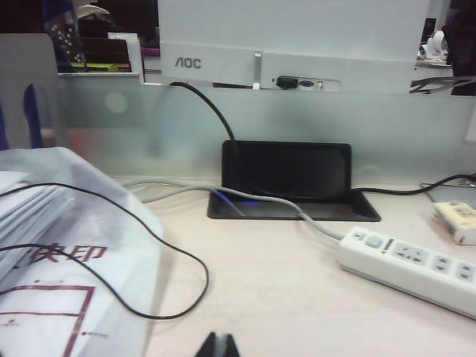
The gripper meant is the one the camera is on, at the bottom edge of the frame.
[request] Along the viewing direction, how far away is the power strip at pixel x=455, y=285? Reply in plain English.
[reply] The range from the camera to the power strip at pixel x=455, y=285 is 365 millimetres.
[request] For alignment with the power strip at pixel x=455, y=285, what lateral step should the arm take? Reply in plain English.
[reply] The lateral shift required before the jaws line up with the power strip at pixel x=455, y=285 is 205 millimetres right.
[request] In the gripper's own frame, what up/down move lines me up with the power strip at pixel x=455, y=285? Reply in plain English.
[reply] In gripper coordinates, the vertical correction needed to align with the power strip at pixel x=455, y=285 is 177 millimetres down.
